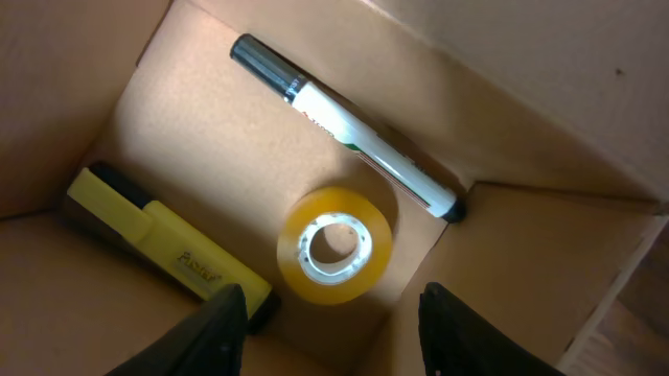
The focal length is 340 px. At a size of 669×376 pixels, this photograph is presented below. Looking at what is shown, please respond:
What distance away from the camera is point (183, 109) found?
173mm

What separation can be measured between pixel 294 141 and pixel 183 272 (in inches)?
3.36

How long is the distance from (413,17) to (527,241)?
0.283 feet

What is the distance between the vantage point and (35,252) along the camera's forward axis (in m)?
0.139

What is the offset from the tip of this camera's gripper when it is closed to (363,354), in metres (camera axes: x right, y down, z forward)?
(0.018, 0.058, 0.091)

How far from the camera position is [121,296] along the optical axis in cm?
14.4

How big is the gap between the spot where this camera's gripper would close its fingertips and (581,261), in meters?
0.072

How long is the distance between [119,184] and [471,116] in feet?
0.527

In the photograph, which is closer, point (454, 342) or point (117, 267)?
point (454, 342)

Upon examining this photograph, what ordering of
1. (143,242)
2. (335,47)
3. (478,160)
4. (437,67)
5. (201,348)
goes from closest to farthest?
(201,348) < (437,67) < (335,47) < (478,160) < (143,242)

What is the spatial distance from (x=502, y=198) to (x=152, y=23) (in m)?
0.183

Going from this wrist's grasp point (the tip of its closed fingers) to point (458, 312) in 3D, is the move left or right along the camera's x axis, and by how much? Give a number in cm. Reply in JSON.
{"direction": "right", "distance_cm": 2.8}

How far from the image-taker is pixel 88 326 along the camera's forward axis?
4.75 inches

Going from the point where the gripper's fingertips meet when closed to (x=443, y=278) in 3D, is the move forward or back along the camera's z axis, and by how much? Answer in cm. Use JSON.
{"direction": "forward", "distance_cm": 6.1}

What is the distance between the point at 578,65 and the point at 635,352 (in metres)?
0.202

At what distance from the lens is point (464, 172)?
171mm

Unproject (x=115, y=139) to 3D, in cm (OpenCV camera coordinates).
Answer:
(-11.0, -2.4, 17.2)

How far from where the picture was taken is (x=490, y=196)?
15.6 cm

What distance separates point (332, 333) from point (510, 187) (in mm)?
117

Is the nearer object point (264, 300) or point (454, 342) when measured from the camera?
point (454, 342)

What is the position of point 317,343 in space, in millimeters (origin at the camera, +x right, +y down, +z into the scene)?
(-8, 86, 185)

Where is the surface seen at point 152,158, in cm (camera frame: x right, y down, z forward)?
(-9.2, -1.5, 17.4)

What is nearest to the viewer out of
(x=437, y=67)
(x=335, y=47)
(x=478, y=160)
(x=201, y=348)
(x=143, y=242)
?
(x=201, y=348)

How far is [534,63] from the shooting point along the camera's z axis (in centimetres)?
8.4

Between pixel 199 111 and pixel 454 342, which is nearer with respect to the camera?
pixel 454 342

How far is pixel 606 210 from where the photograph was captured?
9.7 centimetres

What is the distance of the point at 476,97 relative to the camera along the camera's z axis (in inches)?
3.77
